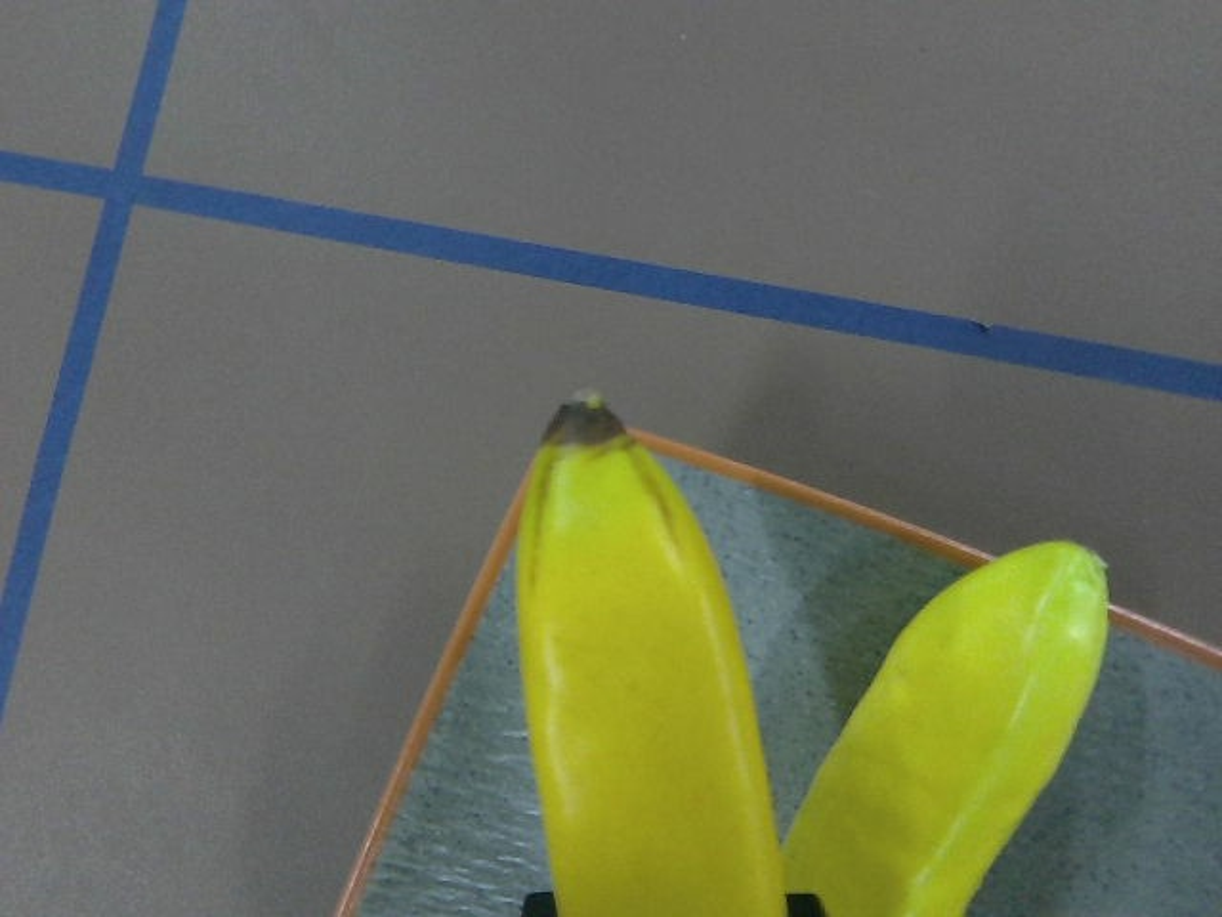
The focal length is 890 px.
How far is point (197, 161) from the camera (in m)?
0.288
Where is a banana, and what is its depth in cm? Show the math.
Pixel: (646, 753)
Edges: (524, 681), (739, 646)
Size in pixels = √((739 − 524)² + (681 − 646)²) = 218 px
Physical size ≈ 3.5 cm
Depth = focal length × physical size ÷ size in pixels = 890 × 3.5 ÷ 218 = 14.3 cm
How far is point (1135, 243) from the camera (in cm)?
25.0
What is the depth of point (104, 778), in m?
0.277
